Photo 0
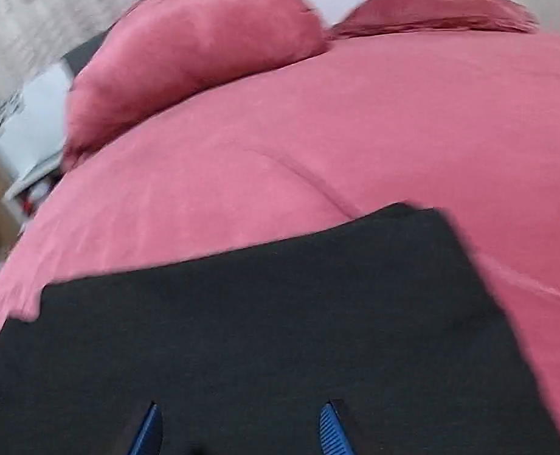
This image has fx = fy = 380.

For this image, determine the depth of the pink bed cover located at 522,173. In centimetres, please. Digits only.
27.7
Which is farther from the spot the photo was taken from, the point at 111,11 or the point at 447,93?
point at 111,11
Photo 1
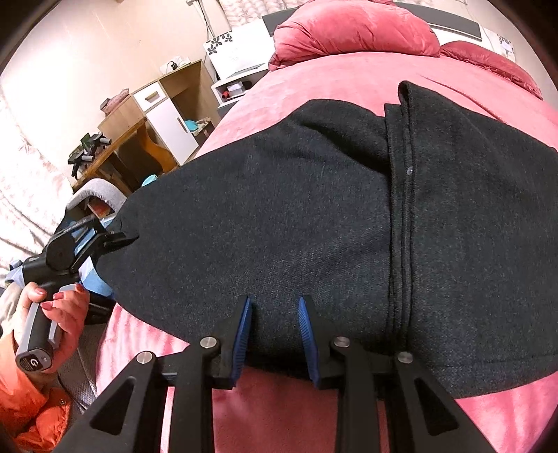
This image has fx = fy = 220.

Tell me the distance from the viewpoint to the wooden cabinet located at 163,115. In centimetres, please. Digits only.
109.2
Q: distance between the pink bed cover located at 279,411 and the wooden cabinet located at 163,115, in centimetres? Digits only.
154.4
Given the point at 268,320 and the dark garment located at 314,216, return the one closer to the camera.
point at 268,320
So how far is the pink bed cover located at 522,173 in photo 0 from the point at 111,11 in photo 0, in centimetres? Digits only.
178.7
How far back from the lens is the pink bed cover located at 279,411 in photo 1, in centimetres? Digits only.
9.2
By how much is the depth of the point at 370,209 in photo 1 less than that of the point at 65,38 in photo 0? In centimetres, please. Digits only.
128.4
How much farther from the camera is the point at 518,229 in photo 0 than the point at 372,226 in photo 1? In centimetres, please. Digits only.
10.7
